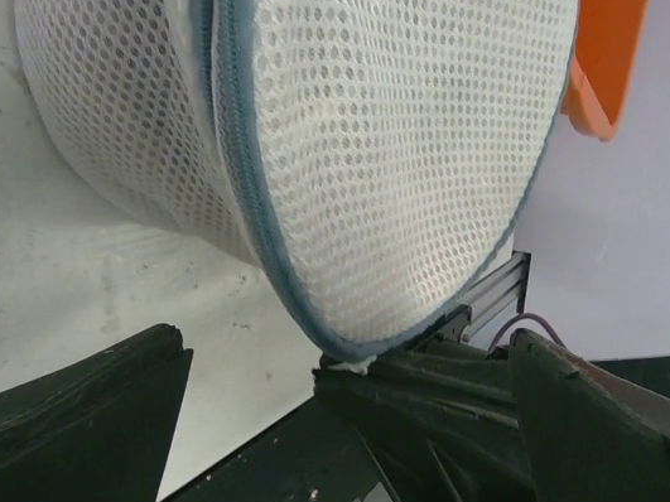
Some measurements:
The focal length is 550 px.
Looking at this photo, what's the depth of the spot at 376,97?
0.145 metres

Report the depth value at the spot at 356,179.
0.145 metres

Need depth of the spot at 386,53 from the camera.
0.144 metres

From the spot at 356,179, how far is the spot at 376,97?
0.022 metres

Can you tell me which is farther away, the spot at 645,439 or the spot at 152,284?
The spot at 152,284

